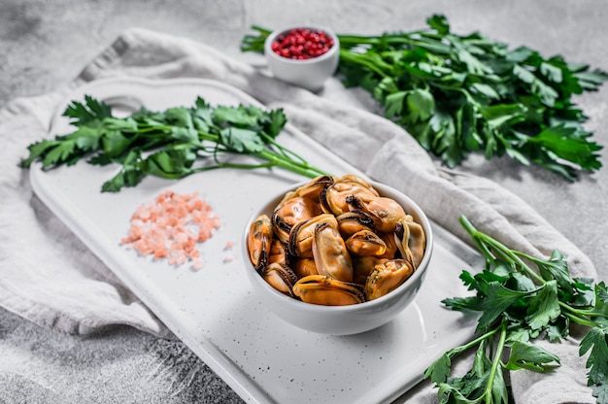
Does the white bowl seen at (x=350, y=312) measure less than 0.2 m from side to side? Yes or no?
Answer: yes
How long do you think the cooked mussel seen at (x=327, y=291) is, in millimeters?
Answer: My estimate is 43 mm.
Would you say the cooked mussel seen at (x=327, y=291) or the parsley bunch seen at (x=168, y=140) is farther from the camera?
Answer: I'd go with the parsley bunch.
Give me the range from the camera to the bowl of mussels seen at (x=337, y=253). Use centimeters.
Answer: The bowl of mussels seen at (x=337, y=253) sits about 63 cm away.
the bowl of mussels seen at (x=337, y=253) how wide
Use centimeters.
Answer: 12 cm wide.
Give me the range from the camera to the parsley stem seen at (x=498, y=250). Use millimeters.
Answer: It's 718 mm away.
